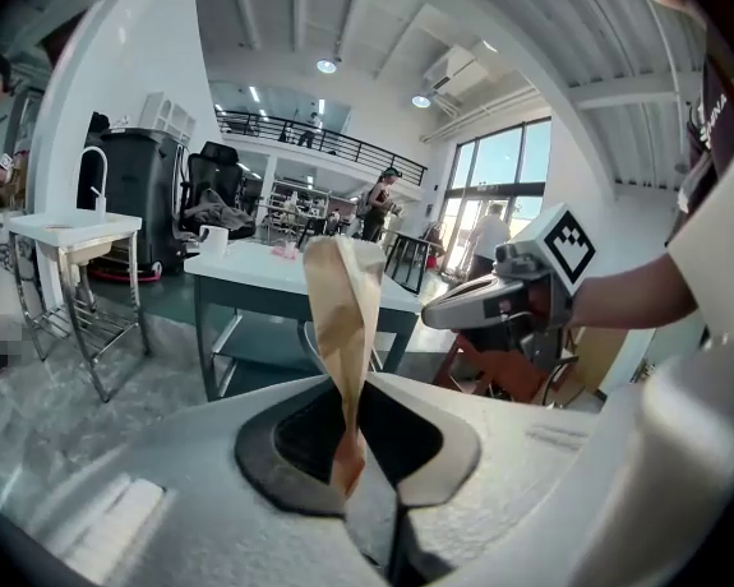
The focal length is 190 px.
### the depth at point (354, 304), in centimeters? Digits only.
9.2

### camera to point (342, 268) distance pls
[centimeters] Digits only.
9.1

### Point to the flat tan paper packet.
(344, 318)

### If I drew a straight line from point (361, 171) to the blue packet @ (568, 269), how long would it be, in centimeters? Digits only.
Not in frame

